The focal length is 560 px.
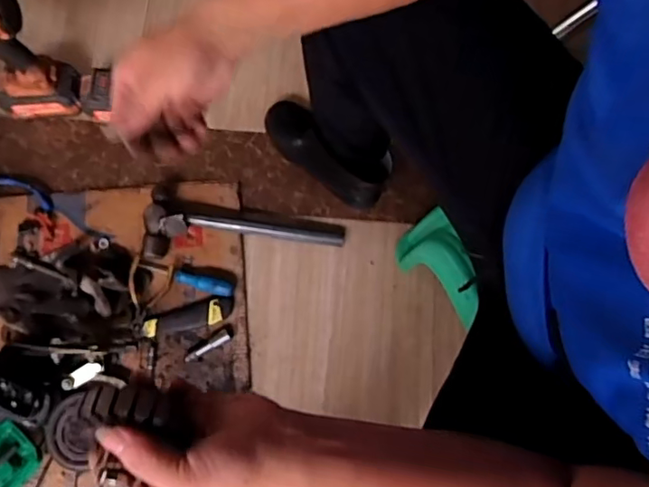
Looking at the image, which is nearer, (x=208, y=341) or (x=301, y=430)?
(x=301, y=430)

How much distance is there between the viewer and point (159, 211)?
923mm

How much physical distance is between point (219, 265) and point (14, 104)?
45.1 cm

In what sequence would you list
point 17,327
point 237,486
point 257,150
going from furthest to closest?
point 257,150
point 17,327
point 237,486

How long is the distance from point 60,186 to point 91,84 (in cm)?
18.7

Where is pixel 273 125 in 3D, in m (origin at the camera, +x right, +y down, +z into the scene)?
(-0.091, -0.211, 0.996)

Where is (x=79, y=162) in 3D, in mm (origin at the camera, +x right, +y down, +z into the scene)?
(-441, -146, 1006)

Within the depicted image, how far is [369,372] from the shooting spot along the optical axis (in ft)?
2.98

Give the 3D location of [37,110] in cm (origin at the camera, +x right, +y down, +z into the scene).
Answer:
(-50.4, -23.3, 97.9)

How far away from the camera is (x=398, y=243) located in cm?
96.8

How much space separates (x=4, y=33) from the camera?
0.78 meters

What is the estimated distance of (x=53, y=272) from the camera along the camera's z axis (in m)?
0.93

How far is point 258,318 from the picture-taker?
92.8cm

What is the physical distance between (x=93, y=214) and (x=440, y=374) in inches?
24.80

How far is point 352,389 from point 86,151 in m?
0.63

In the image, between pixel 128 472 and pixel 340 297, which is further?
pixel 340 297

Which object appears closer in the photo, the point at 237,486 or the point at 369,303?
the point at 237,486

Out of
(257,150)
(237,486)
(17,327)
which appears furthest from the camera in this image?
(257,150)

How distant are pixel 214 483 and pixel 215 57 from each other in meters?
0.32

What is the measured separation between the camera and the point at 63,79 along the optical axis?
0.97 metres

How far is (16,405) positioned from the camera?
2.652 ft

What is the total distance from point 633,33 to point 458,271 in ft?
1.60

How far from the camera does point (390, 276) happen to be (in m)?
0.95
